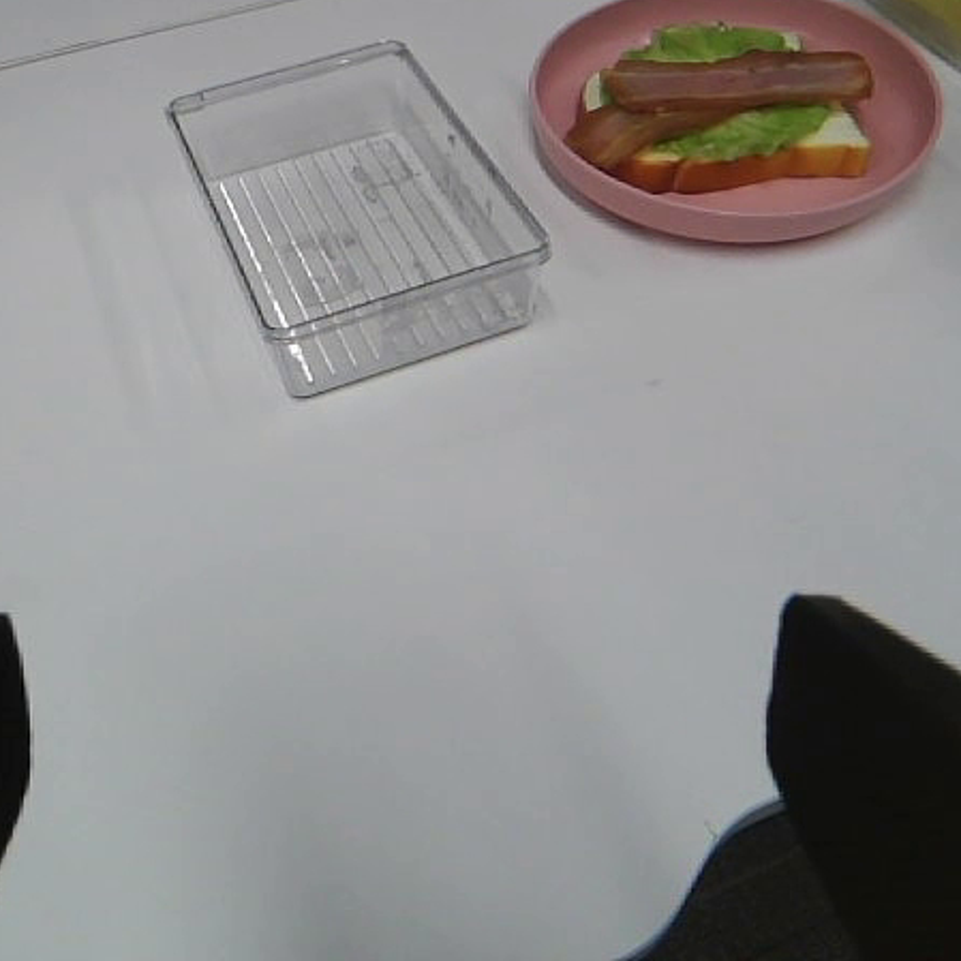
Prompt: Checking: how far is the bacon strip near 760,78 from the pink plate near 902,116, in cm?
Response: 8.0cm

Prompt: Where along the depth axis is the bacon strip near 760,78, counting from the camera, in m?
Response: 0.551m, roughly.

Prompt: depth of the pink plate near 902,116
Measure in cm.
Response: It's roughly 56.2cm from the lens.

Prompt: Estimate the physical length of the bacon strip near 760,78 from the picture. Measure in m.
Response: My estimate is 0.135m.

